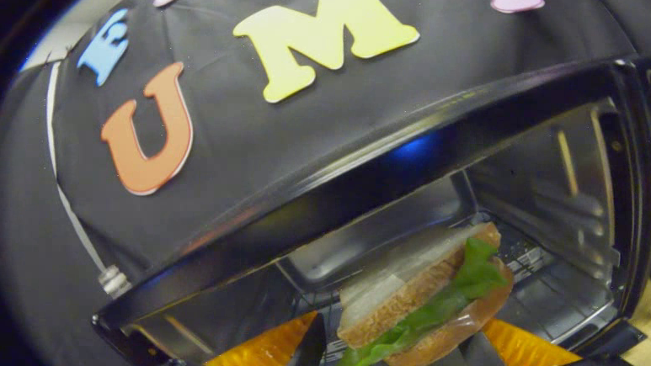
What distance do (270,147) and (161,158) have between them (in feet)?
0.908

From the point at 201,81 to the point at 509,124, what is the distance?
64.9 cm

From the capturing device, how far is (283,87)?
0.542m

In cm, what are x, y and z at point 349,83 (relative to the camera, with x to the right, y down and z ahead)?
(4.1, -23.3, 52.4)

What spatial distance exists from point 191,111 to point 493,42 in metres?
0.693

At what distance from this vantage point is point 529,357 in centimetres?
5.9

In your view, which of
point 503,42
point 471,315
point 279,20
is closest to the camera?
point 471,315

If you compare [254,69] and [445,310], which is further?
[254,69]

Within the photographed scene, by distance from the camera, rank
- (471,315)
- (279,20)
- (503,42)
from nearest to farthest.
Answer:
(471,315) < (503,42) < (279,20)

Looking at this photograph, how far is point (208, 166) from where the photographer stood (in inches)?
21.62

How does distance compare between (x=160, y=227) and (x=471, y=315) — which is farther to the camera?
(x=160, y=227)

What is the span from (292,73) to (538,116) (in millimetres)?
557

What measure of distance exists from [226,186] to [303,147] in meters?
0.185

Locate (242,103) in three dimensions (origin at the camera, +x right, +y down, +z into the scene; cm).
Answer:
(-18.4, -19.7, 54.7)

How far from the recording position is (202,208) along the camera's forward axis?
54.8 cm

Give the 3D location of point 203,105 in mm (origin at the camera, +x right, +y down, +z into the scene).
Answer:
(-283, -201, 548)

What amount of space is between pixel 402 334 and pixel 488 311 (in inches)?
1.58

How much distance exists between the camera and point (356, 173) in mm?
66

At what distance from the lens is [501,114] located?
0.057 metres

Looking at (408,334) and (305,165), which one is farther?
(305,165)

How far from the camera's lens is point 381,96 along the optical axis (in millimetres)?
515

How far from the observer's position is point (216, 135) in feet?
1.802

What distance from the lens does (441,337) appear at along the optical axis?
8.7 centimetres
